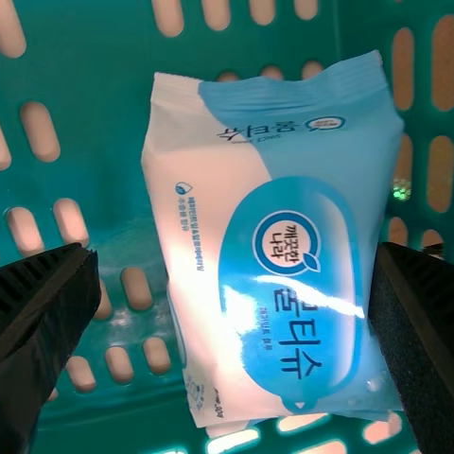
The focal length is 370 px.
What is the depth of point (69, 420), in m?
0.17
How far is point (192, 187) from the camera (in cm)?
10.8
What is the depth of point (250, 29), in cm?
13.8
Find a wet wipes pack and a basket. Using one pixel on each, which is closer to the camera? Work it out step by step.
Wet wipes pack: pixel (269, 172), depth ≈ 10.6 cm
Basket: pixel (54, 73), depth ≈ 13.0 cm
Compare the depths: 10.6 < 13.0
Closer: wet wipes pack
